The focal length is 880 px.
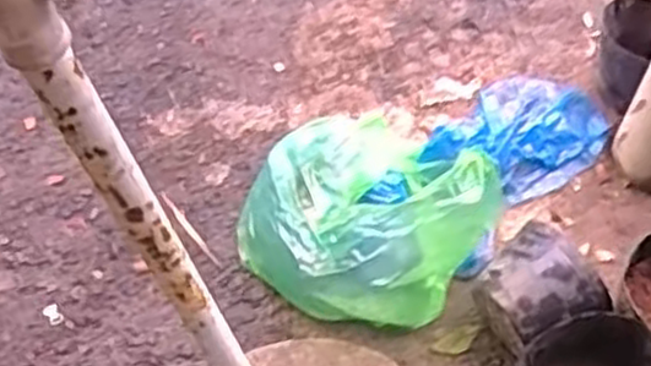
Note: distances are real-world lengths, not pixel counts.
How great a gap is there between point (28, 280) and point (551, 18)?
1.07m

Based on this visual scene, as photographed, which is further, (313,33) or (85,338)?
(313,33)

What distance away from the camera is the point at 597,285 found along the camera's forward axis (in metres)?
1.28

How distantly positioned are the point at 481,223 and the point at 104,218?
68.1 cm

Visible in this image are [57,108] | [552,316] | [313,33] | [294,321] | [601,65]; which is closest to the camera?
[57,108]

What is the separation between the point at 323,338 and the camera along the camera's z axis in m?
1.37

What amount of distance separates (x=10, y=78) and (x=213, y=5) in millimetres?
413

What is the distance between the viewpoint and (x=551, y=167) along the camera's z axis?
1.51m

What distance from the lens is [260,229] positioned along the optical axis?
56.58 inches

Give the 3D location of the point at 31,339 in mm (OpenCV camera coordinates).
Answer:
(-479, 256, 1449)

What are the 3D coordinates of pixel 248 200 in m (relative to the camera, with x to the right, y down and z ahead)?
(-0.129, 0.029, 1.492)

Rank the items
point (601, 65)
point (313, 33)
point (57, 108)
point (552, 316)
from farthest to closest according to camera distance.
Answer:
point (313, 33) > point (601, 65) > point (552, 316) > point (57, 108)

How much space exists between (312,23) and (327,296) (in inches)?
24.96

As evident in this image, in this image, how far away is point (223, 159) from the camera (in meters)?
1.59

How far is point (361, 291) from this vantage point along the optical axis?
130.5 centimetres

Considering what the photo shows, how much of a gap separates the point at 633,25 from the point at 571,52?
0.15 m

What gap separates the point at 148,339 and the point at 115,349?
0.06 metres

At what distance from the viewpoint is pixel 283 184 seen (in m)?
1.37

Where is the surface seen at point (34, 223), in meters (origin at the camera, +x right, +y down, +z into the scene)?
(-0.504, 0.071, 1.555)

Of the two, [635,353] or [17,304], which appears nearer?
[635,353]

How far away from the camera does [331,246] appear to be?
4.209 ft

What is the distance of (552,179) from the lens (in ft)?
4.96
